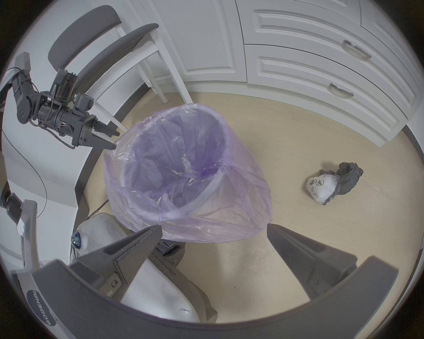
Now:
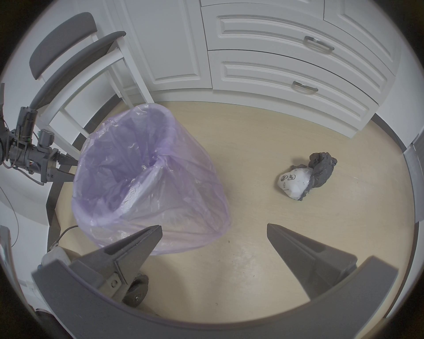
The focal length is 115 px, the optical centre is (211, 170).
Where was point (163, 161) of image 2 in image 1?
[226, 170]
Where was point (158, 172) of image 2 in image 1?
[221, 179]
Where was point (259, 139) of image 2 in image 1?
[292, 139]
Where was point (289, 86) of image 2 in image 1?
[325, 87]
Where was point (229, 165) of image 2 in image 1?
[262, 163]
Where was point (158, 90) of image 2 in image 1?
[189, 81]
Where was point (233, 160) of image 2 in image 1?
[266, 158]
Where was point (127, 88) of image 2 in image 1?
[157, 78]
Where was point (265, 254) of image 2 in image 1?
hidden
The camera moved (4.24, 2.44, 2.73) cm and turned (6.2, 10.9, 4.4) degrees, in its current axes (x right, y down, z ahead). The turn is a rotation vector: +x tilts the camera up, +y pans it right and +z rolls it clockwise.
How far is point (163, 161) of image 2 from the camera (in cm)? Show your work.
Match in image 1: (226, 170)
Lens distortion: small
Corrected for the turn = (226, 170) rotated by (-6.2, -10.9, -4.4) degrees = (204, 182)
Shift in x = 204 - 163 = 41 px
Pixels from centre = 204 - 211 = -7 px
Depth = (focal length · move right - pixels from centre · move ahead) / shift = (115 · 4.24 - (-7) · 2.73) / 41 = (487.6 - (-19.11)) / 41 = 506.71 / 41 = 12.4 cm
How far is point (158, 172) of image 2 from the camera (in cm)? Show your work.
Match in image 1: (221, 179)
Lens distortion: small
Corrected for the turn = (221, 179) rotated by (-6.2, -10.9, -4.4) degrees = (200, 192)
Shift in x = 200 - 158 = 42 px
Pixels from centre = 200 - 211 = -11 px
Depth = (focal length · move right - pixels from centre · move ahead) / shift = (115 · 4.24 - (-11) · 2.73) / 42 = (487.6 - (-30.03)) / 42 = 517.63 / 42 = 12.3 cm
